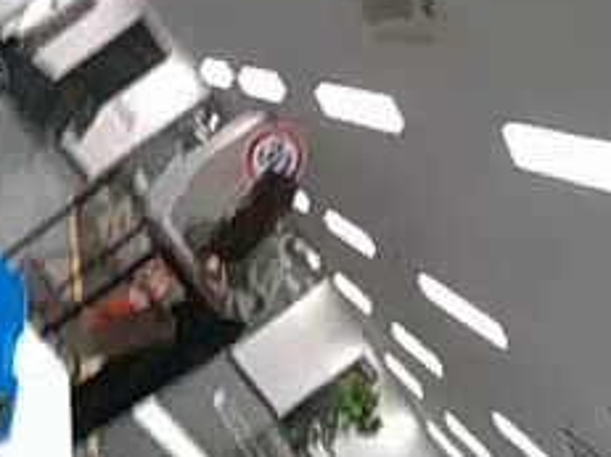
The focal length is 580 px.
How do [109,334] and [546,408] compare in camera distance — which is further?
[546,408]

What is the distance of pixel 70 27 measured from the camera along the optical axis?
22.095ft

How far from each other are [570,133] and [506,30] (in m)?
0.568

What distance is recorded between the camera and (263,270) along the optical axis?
2246 millimetres

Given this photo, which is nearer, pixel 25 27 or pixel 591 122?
pixel 591 122

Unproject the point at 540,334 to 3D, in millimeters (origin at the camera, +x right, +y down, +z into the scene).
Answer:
(1763, 812, 4708)

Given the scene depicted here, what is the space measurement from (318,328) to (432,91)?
5.709 m

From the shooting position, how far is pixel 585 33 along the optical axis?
7.984ft

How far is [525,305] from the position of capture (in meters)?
4.611

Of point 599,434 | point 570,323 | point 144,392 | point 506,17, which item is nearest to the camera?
point 144,392

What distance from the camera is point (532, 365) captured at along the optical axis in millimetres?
5283

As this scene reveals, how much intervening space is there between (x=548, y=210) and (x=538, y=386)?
2.630 metres

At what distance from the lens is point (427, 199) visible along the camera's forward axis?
482.1cm

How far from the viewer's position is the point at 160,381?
2.141m

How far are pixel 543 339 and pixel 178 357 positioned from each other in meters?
3.456

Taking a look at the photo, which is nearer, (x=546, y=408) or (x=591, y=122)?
(x=591, y=122)

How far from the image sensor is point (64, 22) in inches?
264.28

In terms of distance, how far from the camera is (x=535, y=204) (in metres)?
3.550

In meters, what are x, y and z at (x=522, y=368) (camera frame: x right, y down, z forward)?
(1.917, 1.270, 5.528)

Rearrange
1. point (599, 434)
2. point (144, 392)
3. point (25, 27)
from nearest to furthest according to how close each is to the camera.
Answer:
1. point (144, 392)
2. point (599, 434)
3. point (25, 27)

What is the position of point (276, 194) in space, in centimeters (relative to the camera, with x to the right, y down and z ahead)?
(-12.2, -13.3, 224.7)

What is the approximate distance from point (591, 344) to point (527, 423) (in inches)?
107.70

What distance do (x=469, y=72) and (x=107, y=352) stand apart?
2352 mm
